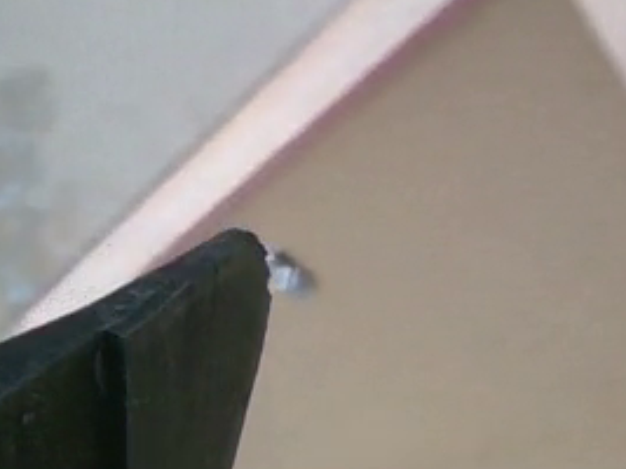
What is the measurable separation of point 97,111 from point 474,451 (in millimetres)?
161

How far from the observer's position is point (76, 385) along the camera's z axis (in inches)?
4.05

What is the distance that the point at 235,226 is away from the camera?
30.8cm

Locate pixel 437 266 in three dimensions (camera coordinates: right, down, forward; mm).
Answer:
(31, 8, 257)

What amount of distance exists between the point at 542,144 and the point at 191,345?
0.391 feet

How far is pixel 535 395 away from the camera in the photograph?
0.245m

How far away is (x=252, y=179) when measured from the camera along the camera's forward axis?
0.963 ft

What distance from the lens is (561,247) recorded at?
8.97 inches

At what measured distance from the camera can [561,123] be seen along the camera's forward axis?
218mm

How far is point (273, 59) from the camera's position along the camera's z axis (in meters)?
0.278

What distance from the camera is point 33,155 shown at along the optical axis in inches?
14.65

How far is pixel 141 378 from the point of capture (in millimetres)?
116

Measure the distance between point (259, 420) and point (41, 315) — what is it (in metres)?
0.097

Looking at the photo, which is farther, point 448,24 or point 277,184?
point 277,184

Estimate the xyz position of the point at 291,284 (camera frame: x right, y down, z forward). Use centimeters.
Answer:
(-0.4, 1.4, 29.7)

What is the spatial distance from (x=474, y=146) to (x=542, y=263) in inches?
1.25

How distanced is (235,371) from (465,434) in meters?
0.136

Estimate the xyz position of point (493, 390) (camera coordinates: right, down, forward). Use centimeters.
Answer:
(4.5, 3.9, 25.5)

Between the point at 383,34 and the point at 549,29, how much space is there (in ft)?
0.151
